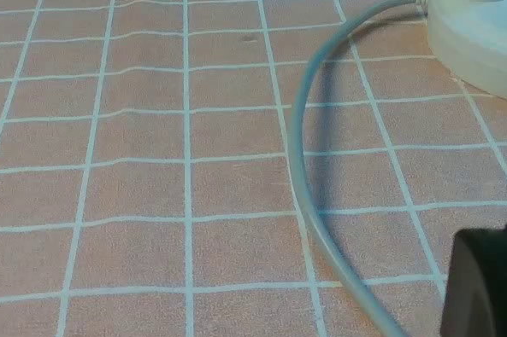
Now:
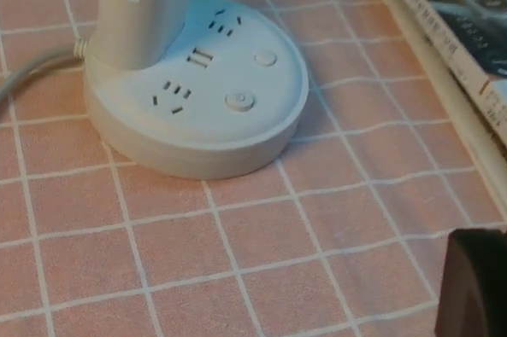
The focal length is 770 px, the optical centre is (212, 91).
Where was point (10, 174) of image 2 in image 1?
[358, 98]
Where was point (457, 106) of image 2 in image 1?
out of view
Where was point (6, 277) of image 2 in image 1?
[364, 177]
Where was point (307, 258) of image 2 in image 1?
out of view
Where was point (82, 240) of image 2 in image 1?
[442, 153]
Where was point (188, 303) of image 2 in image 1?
out of view
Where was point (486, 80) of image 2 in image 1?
out of view
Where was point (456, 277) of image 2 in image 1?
on the gripper
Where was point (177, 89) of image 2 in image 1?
out of view
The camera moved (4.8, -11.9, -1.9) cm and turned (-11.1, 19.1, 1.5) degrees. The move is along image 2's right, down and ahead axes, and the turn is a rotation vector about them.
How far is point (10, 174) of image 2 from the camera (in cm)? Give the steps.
Same point in image 1: (358, 98)
Lens distortion: small
With the camera's turn undone = (358, 98) rotated by (11.1, -19.1, -1.5) degrees = (96, -54)
Disparity in y = -54 − 174 = -228 px
Pixels from centre = -54 − 91 = -145 px
Depth = (focal length × move down − pixels from centre × move ahead) / disparity = (770 × (-11.9) − (-145) × (-1.9)) / (-228) = (-9163 − 275.5) / (-228) = -9438.5 / (-228) = 41.4 cm
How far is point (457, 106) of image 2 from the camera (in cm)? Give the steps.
Same point in image 1: out of view, so can't triangulate
Depth by eye ≈ 48.1 cm
